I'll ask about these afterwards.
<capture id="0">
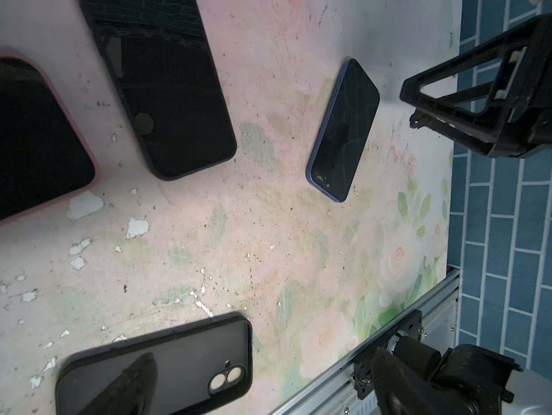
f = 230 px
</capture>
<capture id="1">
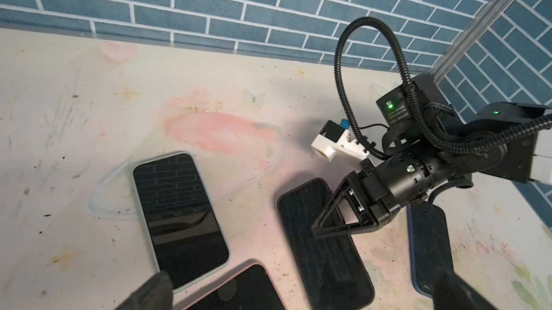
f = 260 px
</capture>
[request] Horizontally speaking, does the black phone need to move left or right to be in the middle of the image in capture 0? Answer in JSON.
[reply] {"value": "right"}
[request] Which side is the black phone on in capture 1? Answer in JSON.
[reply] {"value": "right"}
